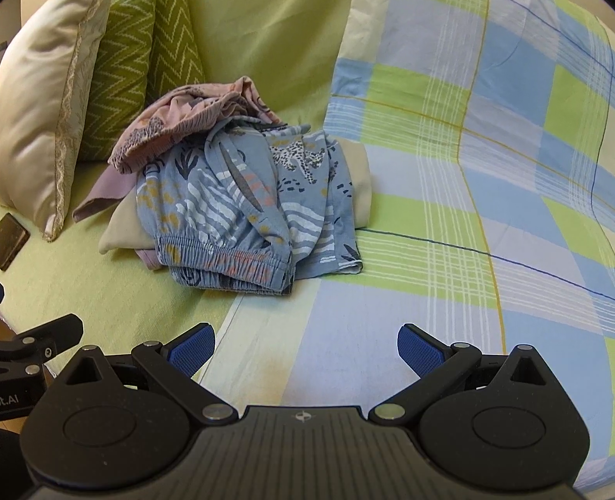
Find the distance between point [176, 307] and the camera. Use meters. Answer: It's roughly 0.247 m from the lens.
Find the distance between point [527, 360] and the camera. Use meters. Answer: It's roughly 0.068 m from the lens.
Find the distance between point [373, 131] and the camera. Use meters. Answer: It's roughly 0.460 m from the lens.
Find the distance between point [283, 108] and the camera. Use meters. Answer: It's roughly 0.586 m from the lens.
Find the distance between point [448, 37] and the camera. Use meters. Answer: It's roughly 0.348 m from the lens.
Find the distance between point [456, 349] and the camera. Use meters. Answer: It's roughly 0.086 m from the lens.
